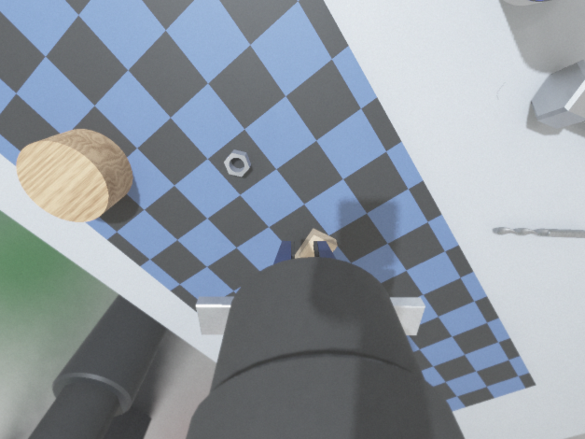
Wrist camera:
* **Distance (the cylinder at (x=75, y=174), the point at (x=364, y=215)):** 206 mm
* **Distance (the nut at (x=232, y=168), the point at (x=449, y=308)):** 244 mm
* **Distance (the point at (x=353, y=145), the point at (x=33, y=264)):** 1447 mm
